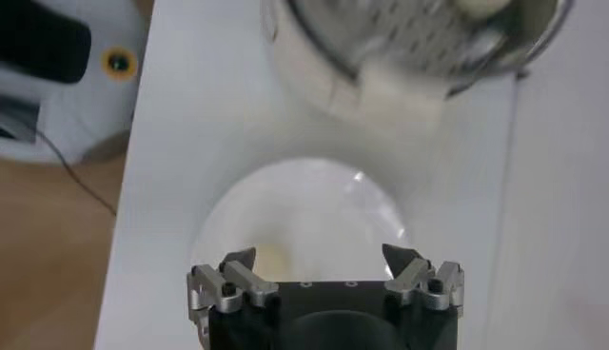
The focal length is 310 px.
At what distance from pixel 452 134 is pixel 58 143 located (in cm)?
97.2

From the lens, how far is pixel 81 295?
41.64 inches

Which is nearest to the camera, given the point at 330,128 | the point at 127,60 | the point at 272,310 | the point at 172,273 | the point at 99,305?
the point at 272,310

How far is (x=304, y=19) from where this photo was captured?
0.955ft

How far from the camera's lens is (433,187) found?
19.76 inches

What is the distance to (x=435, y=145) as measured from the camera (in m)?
0.503

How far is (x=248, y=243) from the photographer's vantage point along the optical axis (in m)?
0.420

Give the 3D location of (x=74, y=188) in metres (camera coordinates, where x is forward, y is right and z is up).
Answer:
(1.054, -0.788, -0.027)

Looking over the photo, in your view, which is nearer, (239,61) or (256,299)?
(256,299)

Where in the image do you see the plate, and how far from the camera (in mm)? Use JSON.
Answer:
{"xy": [304, 214], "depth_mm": 442}

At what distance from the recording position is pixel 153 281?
15.63 inches

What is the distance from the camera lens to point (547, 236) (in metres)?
0.561

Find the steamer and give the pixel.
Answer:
(382, 56)

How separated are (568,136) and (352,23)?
51.4 centimetres

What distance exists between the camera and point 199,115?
1.353 feet

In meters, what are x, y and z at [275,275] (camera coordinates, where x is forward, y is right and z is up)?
(0.431, -0.043, -0.130)

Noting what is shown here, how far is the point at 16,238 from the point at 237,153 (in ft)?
3.471

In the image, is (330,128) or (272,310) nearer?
(272,310)

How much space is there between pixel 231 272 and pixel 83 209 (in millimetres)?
1146
